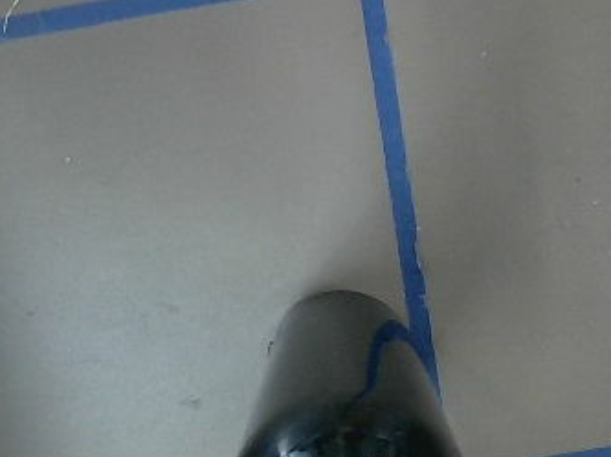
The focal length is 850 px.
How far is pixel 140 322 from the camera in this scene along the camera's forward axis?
15.38 inches

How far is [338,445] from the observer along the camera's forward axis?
23.4cm

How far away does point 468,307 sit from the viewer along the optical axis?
385 mm

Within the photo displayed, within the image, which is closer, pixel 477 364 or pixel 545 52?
pixel 545 52

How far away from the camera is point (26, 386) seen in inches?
15.63

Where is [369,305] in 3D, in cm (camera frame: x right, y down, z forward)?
(2.8, 3.3, 36.4)

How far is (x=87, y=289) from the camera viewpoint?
0.39 m

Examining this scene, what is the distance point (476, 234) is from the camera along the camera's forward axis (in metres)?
0.38

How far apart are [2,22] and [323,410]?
0.23 m

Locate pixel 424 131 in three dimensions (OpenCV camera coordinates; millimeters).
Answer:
(53, -43, 373)

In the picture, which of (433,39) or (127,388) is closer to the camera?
(433,39)

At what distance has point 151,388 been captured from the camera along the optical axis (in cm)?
39.5

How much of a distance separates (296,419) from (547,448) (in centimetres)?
19.6

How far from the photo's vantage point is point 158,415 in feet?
1.30

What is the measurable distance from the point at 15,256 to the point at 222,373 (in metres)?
0.11

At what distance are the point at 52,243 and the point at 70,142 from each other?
4.6 cm

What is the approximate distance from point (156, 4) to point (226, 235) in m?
0.10

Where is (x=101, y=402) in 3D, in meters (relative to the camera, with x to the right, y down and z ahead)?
(-0.094, 0.080, 0.397)

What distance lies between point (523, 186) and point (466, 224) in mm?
31

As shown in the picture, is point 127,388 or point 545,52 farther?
point 127,388

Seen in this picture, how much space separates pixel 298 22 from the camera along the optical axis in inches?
14.43
